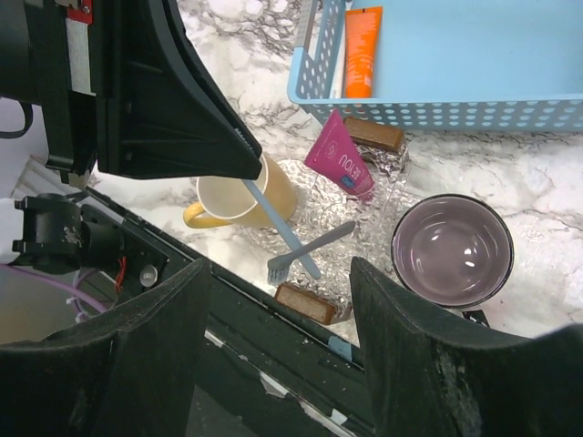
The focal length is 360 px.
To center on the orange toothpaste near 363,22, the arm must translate right.
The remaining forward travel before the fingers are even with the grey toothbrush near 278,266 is 1.8 inches.
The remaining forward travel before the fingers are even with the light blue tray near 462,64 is 11.7 inches.
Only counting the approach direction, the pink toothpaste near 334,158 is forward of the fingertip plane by 5.5 inches.
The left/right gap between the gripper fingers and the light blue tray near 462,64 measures 7.5 inches right.
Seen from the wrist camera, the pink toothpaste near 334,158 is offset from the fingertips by 1.5 inches right.
